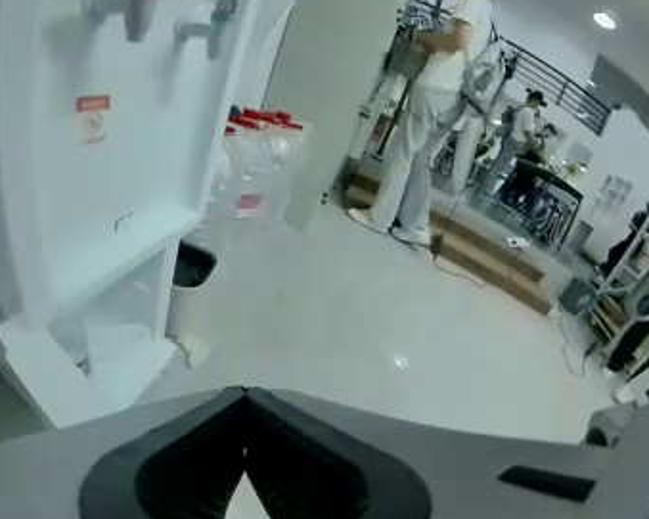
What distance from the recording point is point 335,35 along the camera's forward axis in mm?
1059

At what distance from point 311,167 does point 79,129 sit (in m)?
1.22

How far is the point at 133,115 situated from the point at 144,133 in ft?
0.09

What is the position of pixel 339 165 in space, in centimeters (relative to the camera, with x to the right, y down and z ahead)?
(8.1, -43.1, 132.5)

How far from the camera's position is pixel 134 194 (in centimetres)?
27.0

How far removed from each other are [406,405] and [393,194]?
122.6 cm

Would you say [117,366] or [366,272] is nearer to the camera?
[117,366]

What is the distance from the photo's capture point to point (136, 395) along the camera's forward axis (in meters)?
0.47

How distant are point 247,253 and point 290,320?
34.1 centimetres

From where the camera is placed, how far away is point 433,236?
203.9 centimetres

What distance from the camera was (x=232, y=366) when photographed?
0.68 meters

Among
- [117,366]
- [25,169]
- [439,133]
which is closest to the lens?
[25,169]

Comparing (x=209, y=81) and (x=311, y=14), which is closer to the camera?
(x=209, y=81)

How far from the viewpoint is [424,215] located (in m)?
1.89

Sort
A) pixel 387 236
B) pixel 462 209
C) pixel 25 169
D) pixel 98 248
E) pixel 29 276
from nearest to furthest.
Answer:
pixel 25 169
pixel 29 276
pixel 98 248
pixel 387 236
pixel 462 209

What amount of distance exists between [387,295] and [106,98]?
4.141 ft

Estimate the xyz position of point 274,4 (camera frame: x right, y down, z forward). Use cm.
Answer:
(-14.9, -112.4, 101.4)

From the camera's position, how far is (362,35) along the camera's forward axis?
3.441 ft

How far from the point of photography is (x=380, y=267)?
4.936 feet

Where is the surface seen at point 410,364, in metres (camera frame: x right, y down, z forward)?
(0.308, 0.362, 1.009)

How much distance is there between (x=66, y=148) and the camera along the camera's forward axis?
0.16 meters

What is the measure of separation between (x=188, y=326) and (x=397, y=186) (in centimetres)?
145.2

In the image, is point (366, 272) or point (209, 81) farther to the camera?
point (366, 272)
